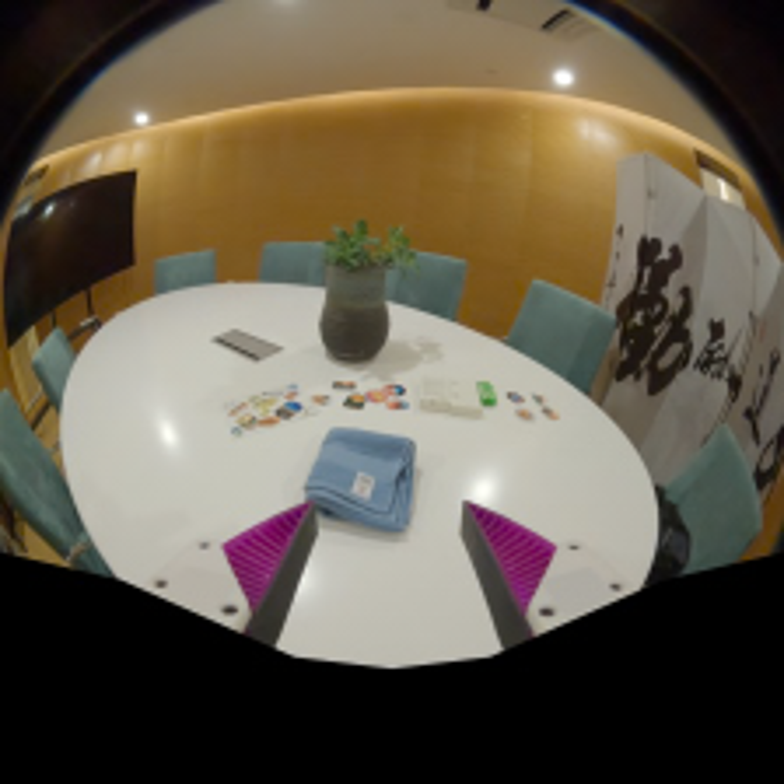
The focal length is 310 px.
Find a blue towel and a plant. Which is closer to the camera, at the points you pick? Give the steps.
Blue towel: at (365, 477), depth ~ 48.4 cm
Plant: at (351, 250), depth ~ 68.3 cm
Comparison: 48.4 < 68.3
Closer: blue towel
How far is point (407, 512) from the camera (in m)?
0.453
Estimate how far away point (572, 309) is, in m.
1.184
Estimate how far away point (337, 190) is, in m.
2.643
